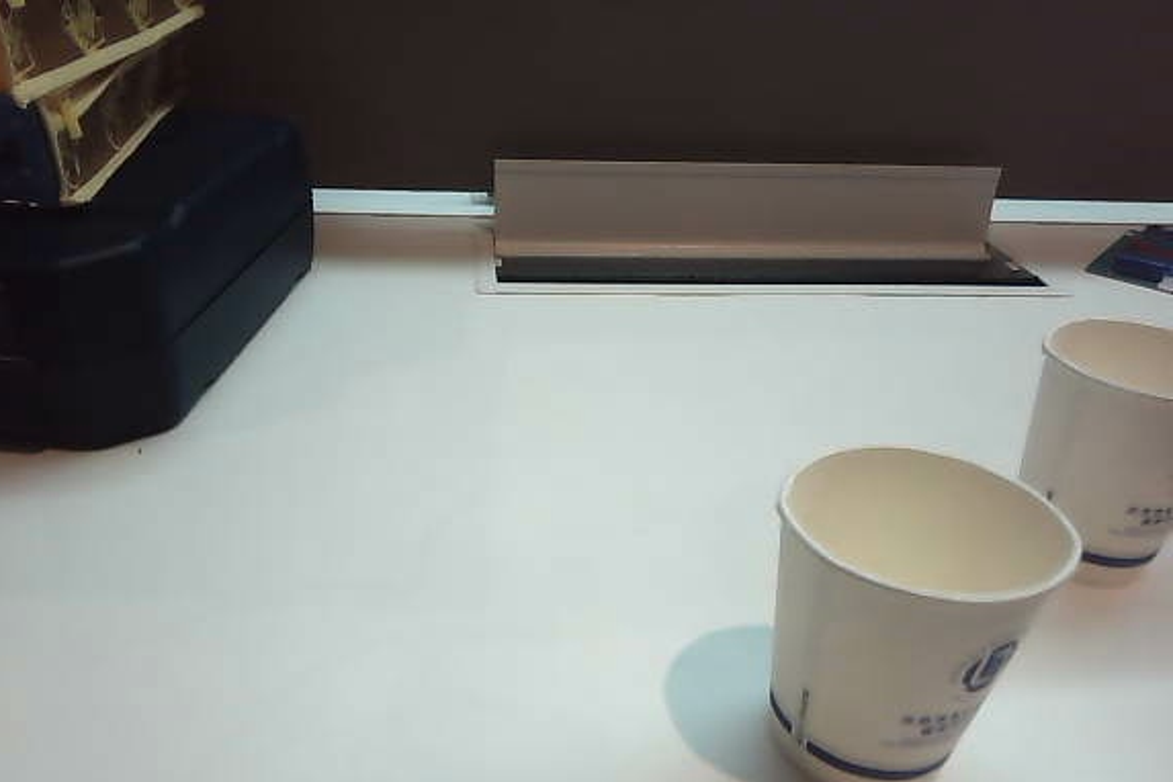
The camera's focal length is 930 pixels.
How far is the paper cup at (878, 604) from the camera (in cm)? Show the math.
Physical span ≈ 10.0 cm
Edge pixels: (783, 746), (971, 466)
Span in pixels = sqrt((971 - 783)^2 + (746 - 466)^2) = 337 px
Depth = focal length * physical span / span in pixels = 930 * 10.0 / 337 = 27.6 cm
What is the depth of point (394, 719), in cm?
29.5
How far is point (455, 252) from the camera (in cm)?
65.6
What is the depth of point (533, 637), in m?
0.328
